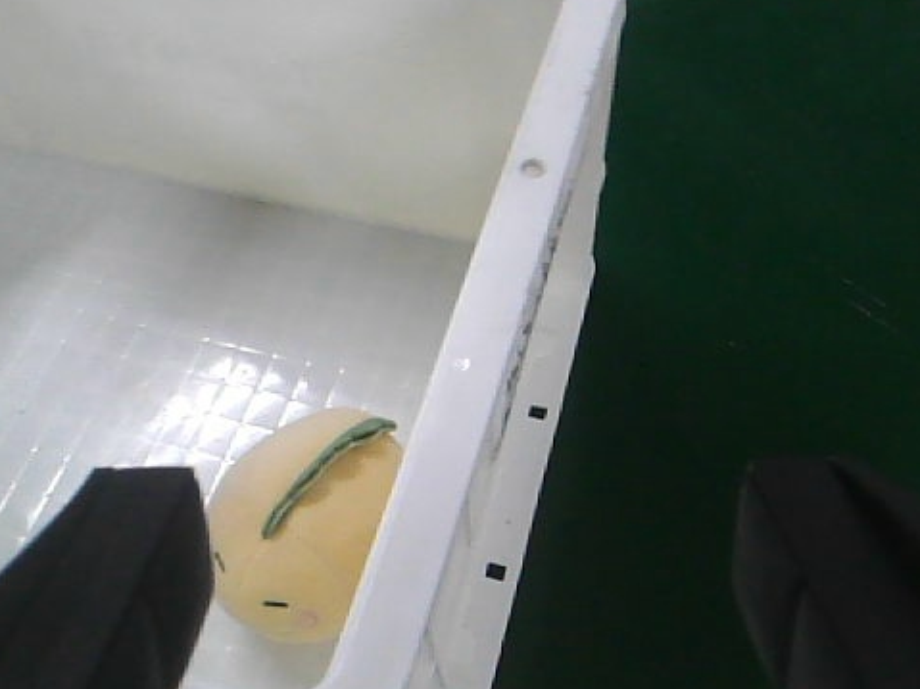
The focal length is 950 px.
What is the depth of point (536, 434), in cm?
38.7
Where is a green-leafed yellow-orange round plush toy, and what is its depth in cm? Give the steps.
Pixel: (308, 521)
Opposite edges: (253, 629), (333, 409)
Apparent size = sqrt((333 - 253)**2 + (629 - 409)**2) = 234 px
Real size ~ 8.3 cm
Depth = focal length * real size / apparent size = 950 * 8.3 / 234 = 33.7 cm
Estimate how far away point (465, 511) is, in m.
0.197
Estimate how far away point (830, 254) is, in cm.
43.9
